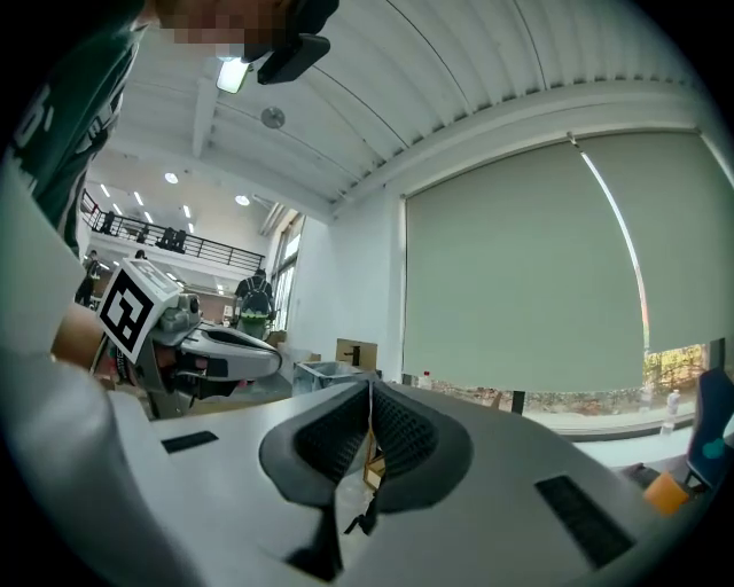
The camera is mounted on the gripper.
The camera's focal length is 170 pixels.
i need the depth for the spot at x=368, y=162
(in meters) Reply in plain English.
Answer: Maybe 1.78m.
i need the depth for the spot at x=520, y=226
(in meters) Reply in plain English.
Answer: Maybe 1.01m.
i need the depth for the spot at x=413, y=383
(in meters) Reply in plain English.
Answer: Maybe 1.62m.
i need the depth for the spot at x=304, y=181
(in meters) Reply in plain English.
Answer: Maybe 2.06m.
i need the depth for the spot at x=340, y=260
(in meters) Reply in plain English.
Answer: Maybe 2.20m.
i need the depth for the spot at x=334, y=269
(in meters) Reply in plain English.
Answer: Maybe 2.26m.
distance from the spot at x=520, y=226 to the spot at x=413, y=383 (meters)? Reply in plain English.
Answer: Looks like 1.68m.
